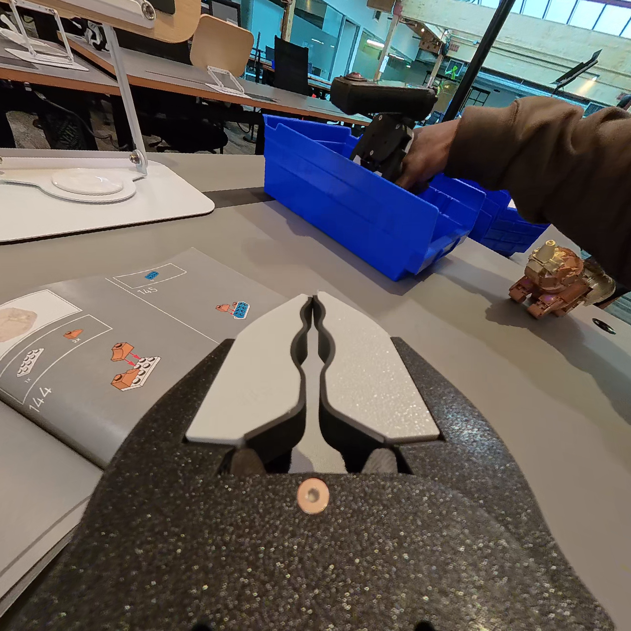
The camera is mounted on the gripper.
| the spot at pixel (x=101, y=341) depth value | 15.0 centimetres |
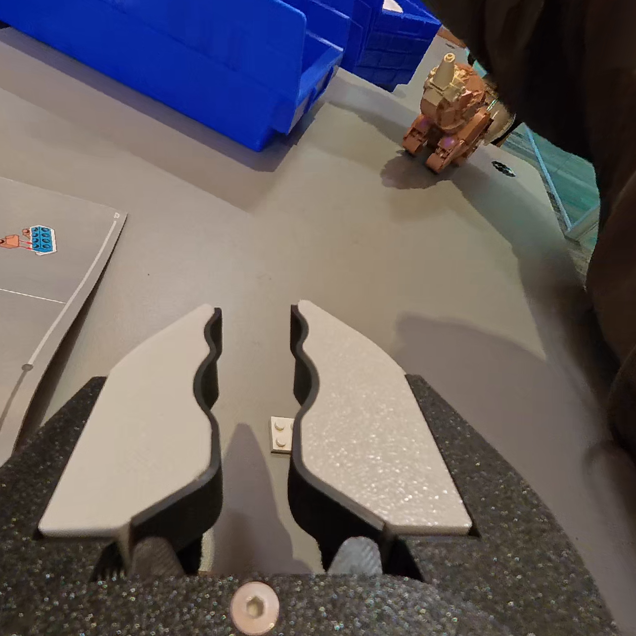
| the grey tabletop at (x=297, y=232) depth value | 29.5 centimetres |
